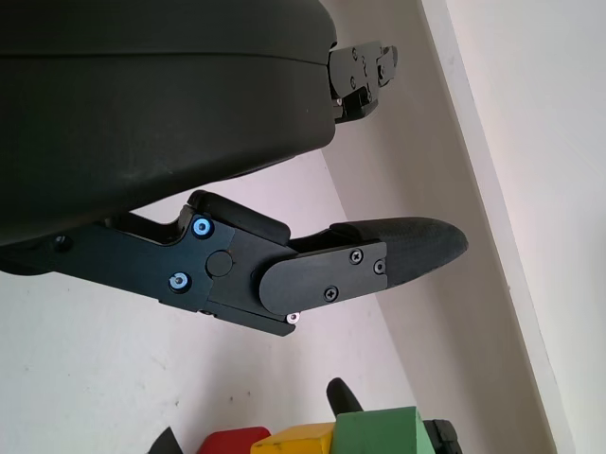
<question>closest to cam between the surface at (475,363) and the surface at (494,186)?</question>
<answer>surface at (494,186)</answer>
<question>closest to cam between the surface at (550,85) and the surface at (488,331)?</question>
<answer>surface at (550,85)</answer>
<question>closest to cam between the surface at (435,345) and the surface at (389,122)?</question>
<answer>surface at (389,122)</answer>
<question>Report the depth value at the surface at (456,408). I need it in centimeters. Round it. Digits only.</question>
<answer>64</answer>
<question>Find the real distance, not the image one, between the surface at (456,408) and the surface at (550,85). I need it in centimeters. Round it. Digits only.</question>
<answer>52</answer>
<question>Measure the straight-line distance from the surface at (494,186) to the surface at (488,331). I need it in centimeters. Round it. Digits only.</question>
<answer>24</answer>
